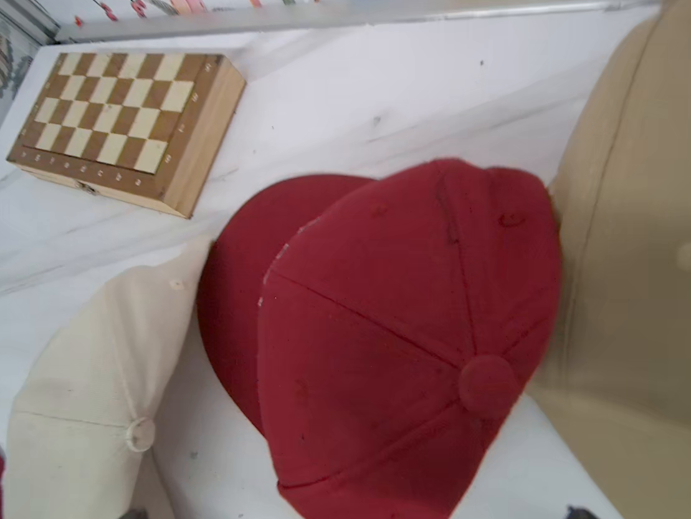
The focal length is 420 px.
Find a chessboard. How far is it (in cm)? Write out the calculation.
Position in the image: (129, 117)
Opposite edges: (105, 194), (146, 52)
Span in pixels = sqrt((146 - 105)^2 + (194 - 52)^2) = 148 px
Real span: about 12.3 cm
Depth = focal length * real span / span in pixels = 420 * 12.3 / 148 = 34.9 cm
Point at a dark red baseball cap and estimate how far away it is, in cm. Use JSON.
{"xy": [395, 330], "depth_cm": 12.8}
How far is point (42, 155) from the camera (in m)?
0.38
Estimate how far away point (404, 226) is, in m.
0.14
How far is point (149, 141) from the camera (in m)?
0.32
